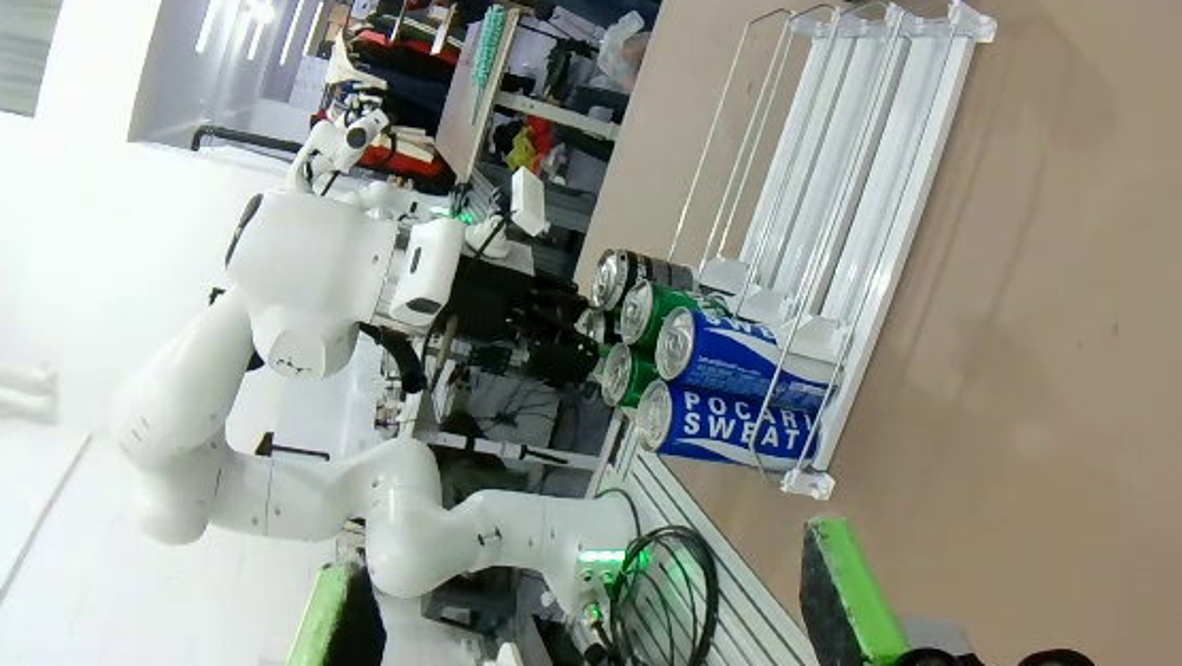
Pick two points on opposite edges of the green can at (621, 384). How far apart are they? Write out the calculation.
Actual span ~ 4.6 cm
Edges: (610, 403), (640, 356)
Apparent span = sqrt((640 - 610)**2 + (403 - 356)**2) = 56 px
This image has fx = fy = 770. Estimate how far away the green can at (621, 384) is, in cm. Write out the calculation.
Distance from the camera = focal length * actual span / apparent span = 770 * 4.6 / 56 = 63.2 cm
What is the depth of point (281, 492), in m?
0.925
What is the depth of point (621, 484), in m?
1.219
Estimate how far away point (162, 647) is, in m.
2.499
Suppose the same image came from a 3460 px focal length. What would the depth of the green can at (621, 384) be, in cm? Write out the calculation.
Distance from the camera = focal length * actual span / apparent span = 3460 * 4.6 / 56 = 284.2 cm
